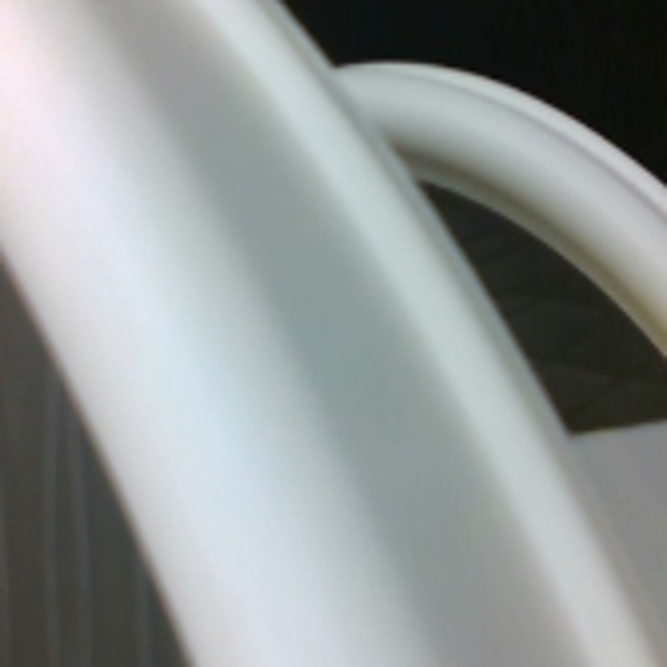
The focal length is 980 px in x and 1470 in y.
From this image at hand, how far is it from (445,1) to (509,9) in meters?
0.019

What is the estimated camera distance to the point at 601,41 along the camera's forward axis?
240 millimetres

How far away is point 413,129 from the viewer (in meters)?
0.238

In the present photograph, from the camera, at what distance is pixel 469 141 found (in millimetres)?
230

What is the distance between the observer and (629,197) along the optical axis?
21.4 cm

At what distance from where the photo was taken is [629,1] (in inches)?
9.26

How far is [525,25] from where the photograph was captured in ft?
0.826

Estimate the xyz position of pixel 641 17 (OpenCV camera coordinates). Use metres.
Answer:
(0.074, -0.050, 0.234)

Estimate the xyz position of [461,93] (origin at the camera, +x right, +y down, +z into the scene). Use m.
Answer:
(0.031, -0.038, 0.234)

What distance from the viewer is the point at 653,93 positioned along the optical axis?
0.764 feet

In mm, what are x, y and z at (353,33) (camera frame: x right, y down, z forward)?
(6, -58, 284)

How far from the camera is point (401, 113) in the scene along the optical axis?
0.785 ft

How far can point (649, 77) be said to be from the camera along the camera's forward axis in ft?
0.765
